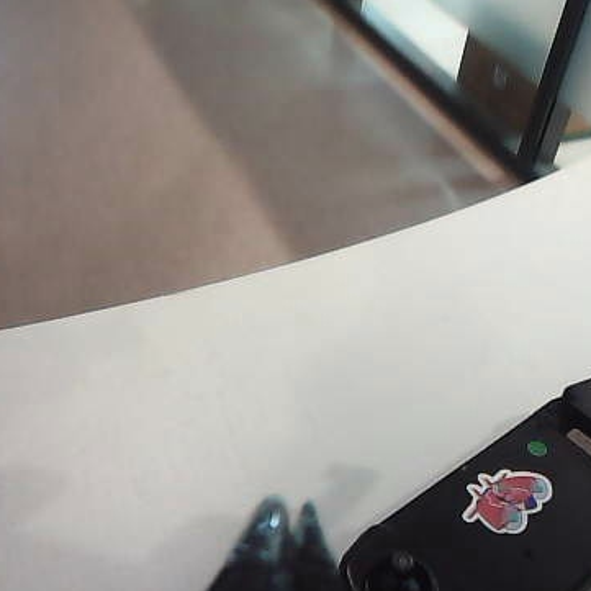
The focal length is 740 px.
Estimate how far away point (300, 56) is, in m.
2.14
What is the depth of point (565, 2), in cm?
155.6
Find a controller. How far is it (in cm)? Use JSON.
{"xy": [505, 541], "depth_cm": 36.0}
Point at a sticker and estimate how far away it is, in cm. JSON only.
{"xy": [505, 496], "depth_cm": 38.1}
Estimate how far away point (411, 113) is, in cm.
200.8
